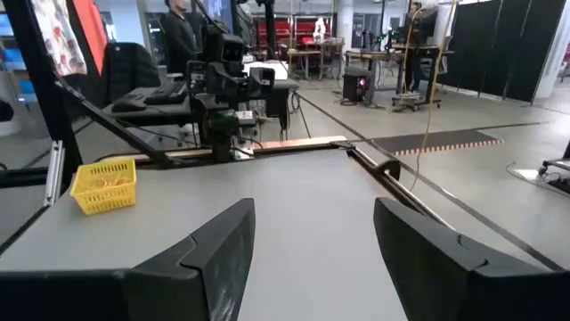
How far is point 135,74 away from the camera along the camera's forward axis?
2.42m

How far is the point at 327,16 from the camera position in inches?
194.99

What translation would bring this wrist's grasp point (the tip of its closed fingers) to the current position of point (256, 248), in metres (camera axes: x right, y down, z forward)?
(-0.063, 0.120, 0.362)

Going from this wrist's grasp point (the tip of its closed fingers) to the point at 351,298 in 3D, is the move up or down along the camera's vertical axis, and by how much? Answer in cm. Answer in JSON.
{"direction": "down", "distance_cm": 15.9}

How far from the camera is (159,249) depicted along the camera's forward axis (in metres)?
0.47

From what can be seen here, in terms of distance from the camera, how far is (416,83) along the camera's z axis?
449.7 cm

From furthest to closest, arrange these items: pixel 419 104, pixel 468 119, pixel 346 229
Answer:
pixel 419 104 → pixel 468 119 → pixel 346 229

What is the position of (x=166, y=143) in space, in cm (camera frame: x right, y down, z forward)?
(-34.3, -5.4, 80.6)

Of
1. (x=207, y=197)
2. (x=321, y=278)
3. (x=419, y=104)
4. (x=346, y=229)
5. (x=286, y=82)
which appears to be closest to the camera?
(x=321, y=278)

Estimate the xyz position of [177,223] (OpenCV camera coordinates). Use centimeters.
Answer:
(-20.7, 11.2, 53.7)

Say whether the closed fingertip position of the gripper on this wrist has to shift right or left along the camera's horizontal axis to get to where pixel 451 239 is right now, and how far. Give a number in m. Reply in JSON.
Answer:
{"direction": "right", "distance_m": 0.030}

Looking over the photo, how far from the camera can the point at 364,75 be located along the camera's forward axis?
4334 mm

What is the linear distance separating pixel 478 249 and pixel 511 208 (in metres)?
2.52

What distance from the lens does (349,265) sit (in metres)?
0.43

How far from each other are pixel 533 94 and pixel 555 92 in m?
0.94

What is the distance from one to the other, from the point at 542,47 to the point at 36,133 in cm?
673.0

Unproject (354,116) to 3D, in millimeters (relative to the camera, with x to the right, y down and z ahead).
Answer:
(891, -628, 3948)

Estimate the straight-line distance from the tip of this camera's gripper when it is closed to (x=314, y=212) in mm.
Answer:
456

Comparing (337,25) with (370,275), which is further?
(337,25)

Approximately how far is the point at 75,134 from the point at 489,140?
3.70 metres

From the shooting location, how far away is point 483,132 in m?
3.42

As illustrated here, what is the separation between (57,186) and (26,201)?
0.07m

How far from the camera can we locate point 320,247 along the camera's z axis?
47.0cm

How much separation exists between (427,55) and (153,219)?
445.7cm

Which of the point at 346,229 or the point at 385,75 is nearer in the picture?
the point at 346,229

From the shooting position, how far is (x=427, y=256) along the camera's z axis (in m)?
0.07
